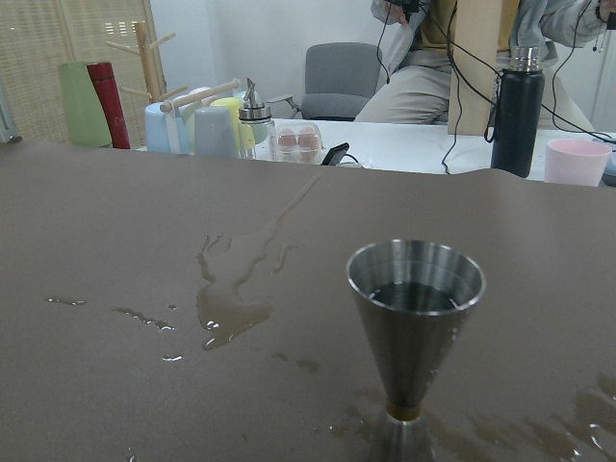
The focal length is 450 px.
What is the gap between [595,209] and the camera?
1.516 ft

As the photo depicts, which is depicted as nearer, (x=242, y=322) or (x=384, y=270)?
(x=384, y=270)

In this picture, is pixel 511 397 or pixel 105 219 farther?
pixel 105 219

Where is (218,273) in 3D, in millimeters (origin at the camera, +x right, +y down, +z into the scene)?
(-77, 35, 384)

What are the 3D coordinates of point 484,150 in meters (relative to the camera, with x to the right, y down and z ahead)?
(0.391, -0.185, 0.995)

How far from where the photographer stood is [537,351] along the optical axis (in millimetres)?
282

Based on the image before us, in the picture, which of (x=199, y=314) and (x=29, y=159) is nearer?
(x=199, y=314)

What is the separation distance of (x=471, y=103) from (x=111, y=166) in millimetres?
821

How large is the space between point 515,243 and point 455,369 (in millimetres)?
181

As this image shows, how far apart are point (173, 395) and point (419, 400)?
0.507ft

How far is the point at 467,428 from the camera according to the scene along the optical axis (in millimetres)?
234

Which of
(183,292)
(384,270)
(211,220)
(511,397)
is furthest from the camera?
(211,220)

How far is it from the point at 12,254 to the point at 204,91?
479mm

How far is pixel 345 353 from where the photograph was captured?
289 mm

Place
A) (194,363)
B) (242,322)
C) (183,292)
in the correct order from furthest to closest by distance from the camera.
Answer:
1. (183,292)
2. (242,322)
3. (194,363)

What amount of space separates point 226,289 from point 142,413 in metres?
0.126

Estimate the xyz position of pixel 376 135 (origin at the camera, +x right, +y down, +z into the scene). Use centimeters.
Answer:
(17.6, -25.4, 115.7)

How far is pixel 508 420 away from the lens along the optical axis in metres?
0.238

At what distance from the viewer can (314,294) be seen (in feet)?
1.150

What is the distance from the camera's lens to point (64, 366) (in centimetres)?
29.1

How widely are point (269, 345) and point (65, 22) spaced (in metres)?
1.605

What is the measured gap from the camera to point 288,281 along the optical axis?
36.8 centimetres

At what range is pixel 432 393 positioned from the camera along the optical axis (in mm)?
257
